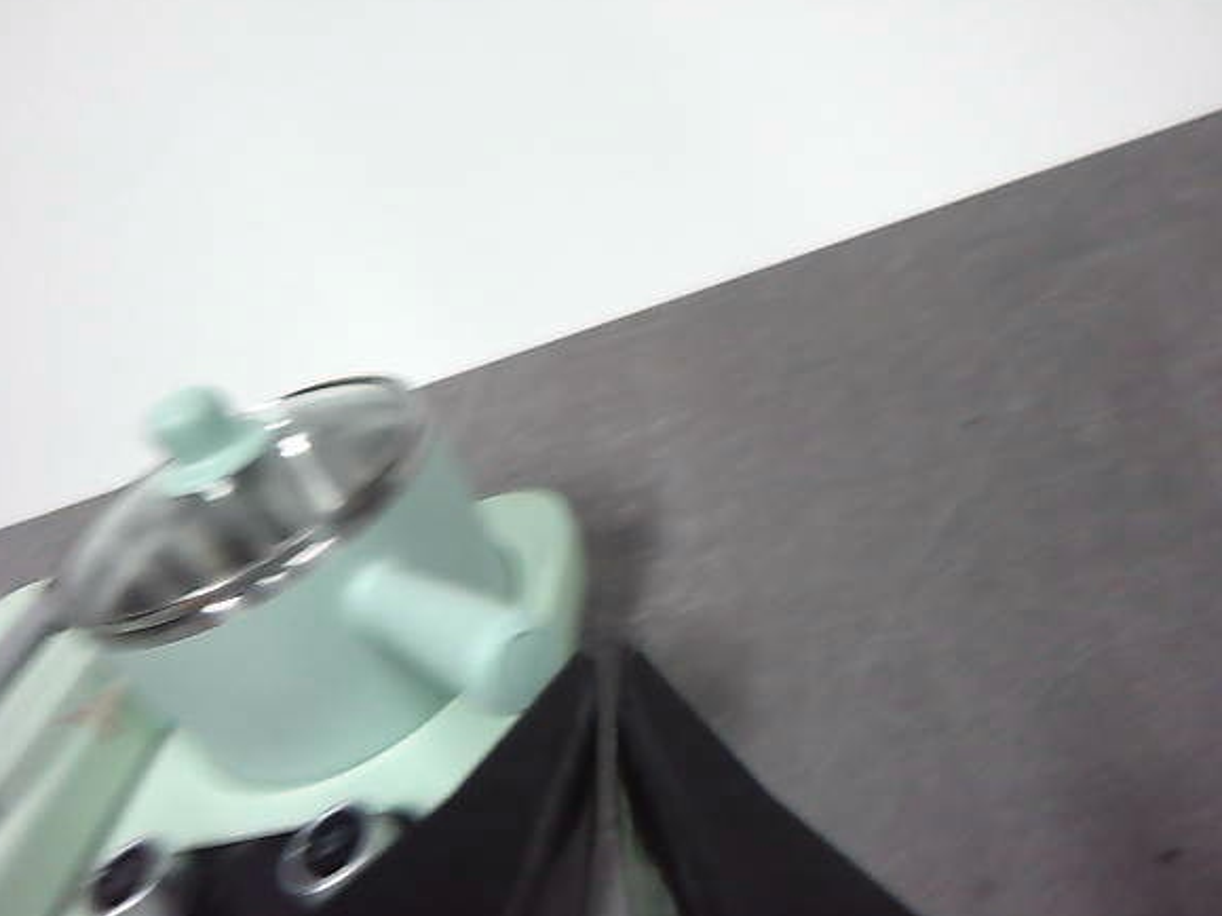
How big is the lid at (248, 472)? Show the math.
Actual size ≈ 14.5 cm
Edges: (69, 616), (365, 378)
Size in pixels = sqrt((365 - 69)^2 + (616 - 378)^2) = 380 px
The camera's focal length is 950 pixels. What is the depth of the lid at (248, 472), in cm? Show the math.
Depth = focal length * actual size / size in pixels = 950 * 14.5 / 380 = 36.2 cm
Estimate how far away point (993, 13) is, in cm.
63.6
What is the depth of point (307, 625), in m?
0.323
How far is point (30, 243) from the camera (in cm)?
78.9
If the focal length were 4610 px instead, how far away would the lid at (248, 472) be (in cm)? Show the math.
Depth = focal length * actual size / size in pixels = 4610 * 14.5 / 380 = 175.9 cm
